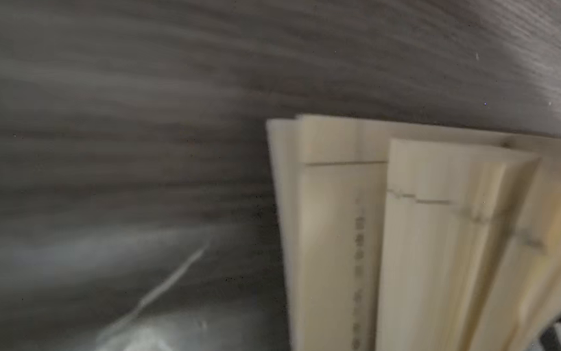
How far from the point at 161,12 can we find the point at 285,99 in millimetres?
29

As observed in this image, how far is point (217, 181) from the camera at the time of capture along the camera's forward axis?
0.333 feet

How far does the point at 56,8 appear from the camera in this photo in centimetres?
8.0

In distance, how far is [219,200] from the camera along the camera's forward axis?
103mm

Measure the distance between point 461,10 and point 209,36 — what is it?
3.10 inches

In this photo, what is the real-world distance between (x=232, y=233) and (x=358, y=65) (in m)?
0.049

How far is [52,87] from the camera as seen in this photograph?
8.3 cm

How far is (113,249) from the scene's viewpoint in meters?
0.095

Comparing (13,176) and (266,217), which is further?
(266,217)

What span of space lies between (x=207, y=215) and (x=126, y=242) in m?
0.015

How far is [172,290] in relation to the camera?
0.341ft

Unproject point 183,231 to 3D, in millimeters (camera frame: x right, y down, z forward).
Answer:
(-18, 11, 101)

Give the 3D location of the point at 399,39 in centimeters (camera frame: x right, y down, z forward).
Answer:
(3.2, -3.5, 11.6)

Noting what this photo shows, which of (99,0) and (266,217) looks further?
(266,217)

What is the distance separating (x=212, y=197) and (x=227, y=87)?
0.072 ft

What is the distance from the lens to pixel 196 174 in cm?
9.9

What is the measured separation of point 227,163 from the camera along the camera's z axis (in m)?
0.102

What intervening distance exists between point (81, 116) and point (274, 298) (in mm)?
59

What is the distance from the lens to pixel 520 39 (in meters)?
0.147

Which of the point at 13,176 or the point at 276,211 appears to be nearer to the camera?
the point at 13,176

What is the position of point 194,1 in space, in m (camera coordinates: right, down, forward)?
(-0.014, -0.030, 0.089)
